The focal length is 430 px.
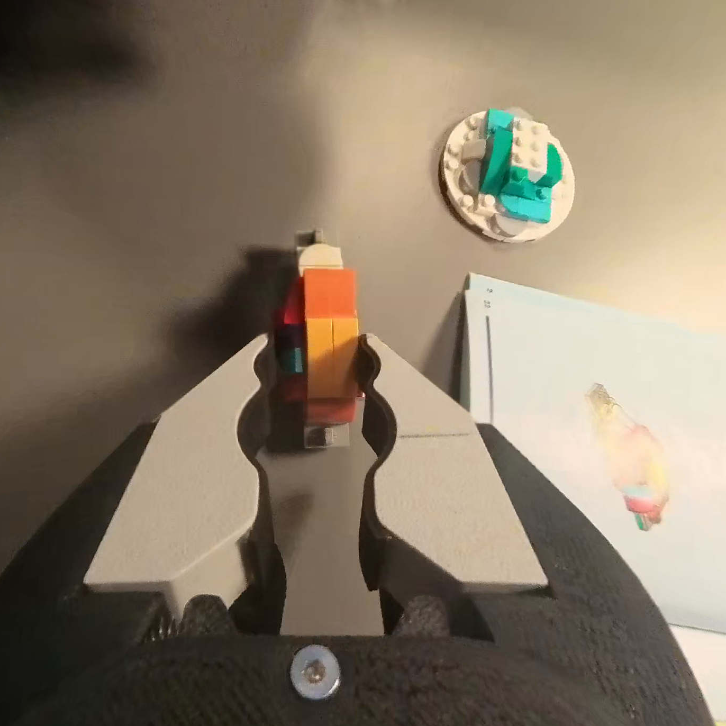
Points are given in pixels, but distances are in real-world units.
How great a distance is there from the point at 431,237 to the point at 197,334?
0.350 ft

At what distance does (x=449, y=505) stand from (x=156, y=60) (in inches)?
8.19

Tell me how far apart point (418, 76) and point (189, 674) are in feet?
0.777

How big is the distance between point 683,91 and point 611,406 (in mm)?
184

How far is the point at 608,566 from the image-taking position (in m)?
0.069

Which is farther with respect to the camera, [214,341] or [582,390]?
[582,390]

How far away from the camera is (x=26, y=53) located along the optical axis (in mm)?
161

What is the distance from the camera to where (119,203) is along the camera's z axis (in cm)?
15.8

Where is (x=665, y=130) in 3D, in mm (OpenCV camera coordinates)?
(149, -116, 238)

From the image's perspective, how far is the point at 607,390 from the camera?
0.185 m

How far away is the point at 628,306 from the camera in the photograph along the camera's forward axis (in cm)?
20.8

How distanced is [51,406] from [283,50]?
179 mm

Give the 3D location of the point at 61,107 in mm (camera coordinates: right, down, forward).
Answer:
(-121, -100, 160)

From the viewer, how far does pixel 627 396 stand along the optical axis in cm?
18.7

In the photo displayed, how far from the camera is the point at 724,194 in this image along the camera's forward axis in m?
0.239

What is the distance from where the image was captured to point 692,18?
26.1cm

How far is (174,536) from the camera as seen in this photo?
0.066 meters

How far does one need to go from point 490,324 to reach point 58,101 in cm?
19.4

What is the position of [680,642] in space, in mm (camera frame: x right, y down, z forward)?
(119, 108, 174)
